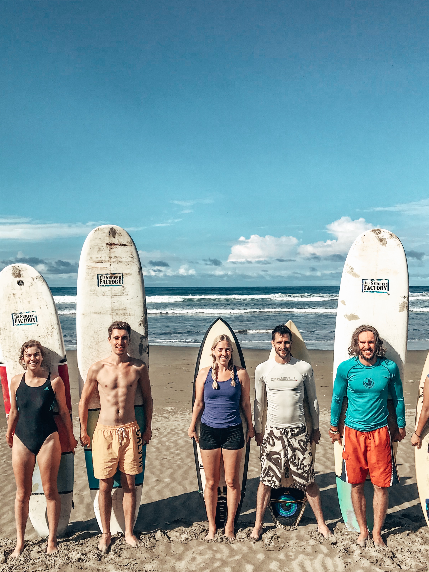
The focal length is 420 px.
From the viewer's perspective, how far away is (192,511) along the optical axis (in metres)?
3.90

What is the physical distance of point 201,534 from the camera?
3.48m

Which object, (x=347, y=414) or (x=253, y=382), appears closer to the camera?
(x=347, y=414)

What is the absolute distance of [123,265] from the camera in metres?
4.18

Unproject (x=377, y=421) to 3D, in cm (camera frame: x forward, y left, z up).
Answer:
(308, -122, -102)

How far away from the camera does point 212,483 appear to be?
3.36 m

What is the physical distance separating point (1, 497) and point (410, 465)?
454cm

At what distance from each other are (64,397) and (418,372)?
848 cm

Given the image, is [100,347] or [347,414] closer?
[347,414]

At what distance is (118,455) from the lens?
3.30 meters

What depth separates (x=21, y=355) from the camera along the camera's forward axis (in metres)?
3.62

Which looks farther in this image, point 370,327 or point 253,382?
point 253,382

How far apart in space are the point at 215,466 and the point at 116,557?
101 centimetres

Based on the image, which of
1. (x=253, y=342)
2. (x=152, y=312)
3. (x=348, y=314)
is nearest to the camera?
(x=348, y=314)

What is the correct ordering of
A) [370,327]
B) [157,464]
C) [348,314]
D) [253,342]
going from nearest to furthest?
[370,327]
[348,314]
[157,464]
[253,342]

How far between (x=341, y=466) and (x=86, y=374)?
8.07 ft

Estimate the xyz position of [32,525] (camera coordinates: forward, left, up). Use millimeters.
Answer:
(3736, 1620, -2135)

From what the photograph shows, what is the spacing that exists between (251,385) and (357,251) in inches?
211

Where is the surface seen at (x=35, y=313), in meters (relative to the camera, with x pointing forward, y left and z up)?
(4.03, 1.69, -0.27)

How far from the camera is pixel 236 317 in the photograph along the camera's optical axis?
72.1 ft

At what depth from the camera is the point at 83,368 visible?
13.1 feet

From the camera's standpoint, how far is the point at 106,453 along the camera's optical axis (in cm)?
328

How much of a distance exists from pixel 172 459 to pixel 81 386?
1.90 metres
